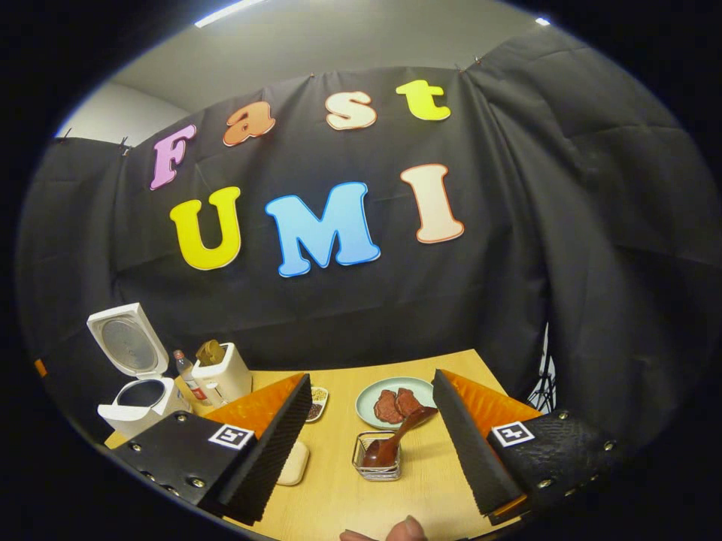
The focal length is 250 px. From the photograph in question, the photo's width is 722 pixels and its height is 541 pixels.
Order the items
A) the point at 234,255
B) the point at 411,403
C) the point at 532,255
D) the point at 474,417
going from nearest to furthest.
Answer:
the point at 474,417 < the point at 411,403 < the point at 532,255 < the point at 234,255

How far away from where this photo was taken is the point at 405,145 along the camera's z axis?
0.70 m

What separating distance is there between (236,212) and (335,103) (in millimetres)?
583

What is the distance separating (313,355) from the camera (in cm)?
80.5

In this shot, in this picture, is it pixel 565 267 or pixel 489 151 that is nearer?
pixel 565 267

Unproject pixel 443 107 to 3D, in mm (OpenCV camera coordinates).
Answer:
(299, -698, 669)

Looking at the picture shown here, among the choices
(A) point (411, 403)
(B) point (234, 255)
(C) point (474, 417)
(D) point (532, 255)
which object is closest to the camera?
(C) point (474, 417)

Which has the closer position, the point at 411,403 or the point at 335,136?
the point at 411,403

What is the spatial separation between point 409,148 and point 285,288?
677 millimetres

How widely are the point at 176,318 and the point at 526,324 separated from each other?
1311 mm

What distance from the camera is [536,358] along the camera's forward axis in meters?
0.66

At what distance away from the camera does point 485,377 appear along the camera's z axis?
0.50 meters

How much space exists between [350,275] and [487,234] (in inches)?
18.76

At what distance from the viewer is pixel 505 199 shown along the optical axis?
67.6 cm

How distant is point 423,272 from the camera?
0.75m

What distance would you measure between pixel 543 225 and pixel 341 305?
2.354ft

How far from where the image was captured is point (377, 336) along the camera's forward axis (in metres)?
0.79

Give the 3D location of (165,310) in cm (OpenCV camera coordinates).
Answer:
(-81.5, 18.1, 74.0)

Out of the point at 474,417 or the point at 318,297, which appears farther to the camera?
the point at 318,297

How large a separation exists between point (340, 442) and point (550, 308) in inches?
29.04

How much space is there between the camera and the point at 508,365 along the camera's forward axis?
67.8cm

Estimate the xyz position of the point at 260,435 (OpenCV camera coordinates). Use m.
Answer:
(-0.042, 0.075, 0.069)

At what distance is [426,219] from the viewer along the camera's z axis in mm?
729
